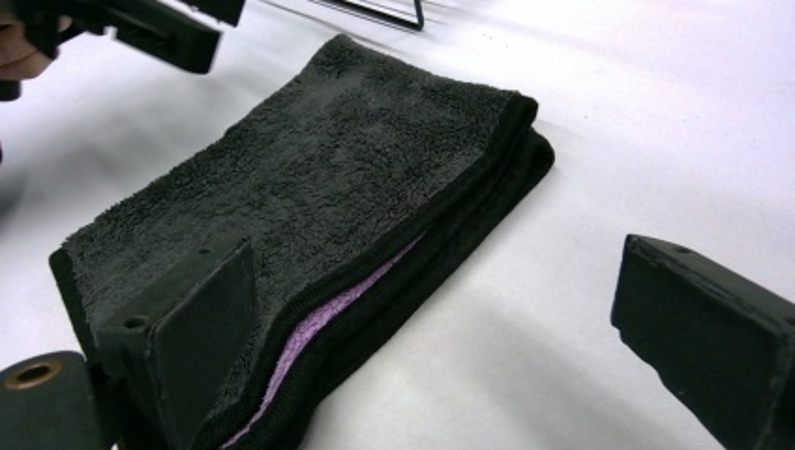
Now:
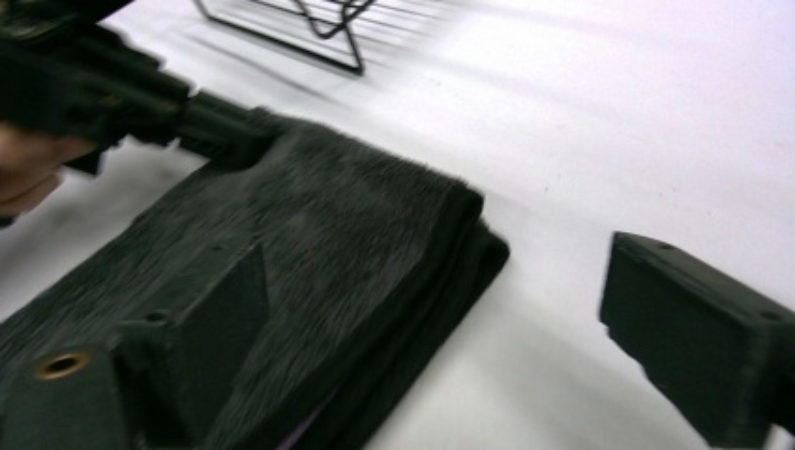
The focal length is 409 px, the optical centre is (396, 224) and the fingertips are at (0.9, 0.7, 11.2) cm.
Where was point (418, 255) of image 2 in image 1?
[481, 151]
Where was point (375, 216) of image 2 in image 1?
[444, 124]
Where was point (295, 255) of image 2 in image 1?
[376, 151]
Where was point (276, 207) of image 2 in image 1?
[356, 118]
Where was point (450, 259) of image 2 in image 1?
[507, 156]
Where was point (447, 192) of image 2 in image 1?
[508, 100]
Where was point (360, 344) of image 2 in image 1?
[433, 210]
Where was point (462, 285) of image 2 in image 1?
[517, 175]
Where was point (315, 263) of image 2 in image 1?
[394, 155]
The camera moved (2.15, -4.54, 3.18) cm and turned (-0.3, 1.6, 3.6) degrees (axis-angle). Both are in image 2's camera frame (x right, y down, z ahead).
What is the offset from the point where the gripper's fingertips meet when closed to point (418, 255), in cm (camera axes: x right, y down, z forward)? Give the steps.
Same point in image 1: (481, 151)
Lens distortion: small
Without the rotation = (481, 151) rotated by (0.3, -1.6, -3.6) degrees = (464, 144)
Shift in y = 144 - 255 = -111 px
Pixels from centre = 144 - 224 = -80 px
Depth = (focal length * move down - pixels from centre * move ahead) / shift = (409 * (-4.54) - (-80) * 3.18) / (-111) = (-1856.86 - (-254.4)) / (-111) = -1602.46 / (-111) = 14.4 cm
Right of the camera = (x - centre x) * depth / focal length = (418 - 396) * 14.4 / 409 = 0.8 cm
Down from the camera = (y - centre y) * depth / focal length = (255 - 224) * 14.4 / 409 = 1.1 cm
From the fingertips = (right, down, depth) - fingertips = (0.8, 1.1, 14.4) - (0.9, 0.7, 11.2) = (-0.1, 0.4, 3.2) cm
Is that point where the fingertips would close? no
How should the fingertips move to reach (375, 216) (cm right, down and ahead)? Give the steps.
Same point in image 1: (444, 124)
Lens distortion: small
Without the rotation = (444, 124) rotated by (0.3, -1.6, -3.6) degrees = (426, 120)
Shift in y = 120 - 216 = -96 px
Pixels from centre = 120 - 224 = -104 px
Depth = (focal length * move down - pixels from centre * move ahead) / shift = (409 * (-4.54) - (-104) * 3.18) / (-96) = (-1856.86 - (-330.72)) / (-96) = -1526.14 / (-96) = 15.9 cm
Right of the camera = (x - centre x) * depth / focal length = (375 - 396) * 15.9 / 409 = -0.8 cm
Down from the camera = (y - centre y) * depth / focal length = (216 - 224) * 15.9 / 409 = -0.3 cm
From the fingertips = (right, down, depth) - fingertips = (-0.8, -0.3, 15.9) - (0.9, 0.7, 11.2) = (-1.7, -1.0, 4.7) cm
Is that point where the fingertips would close? no
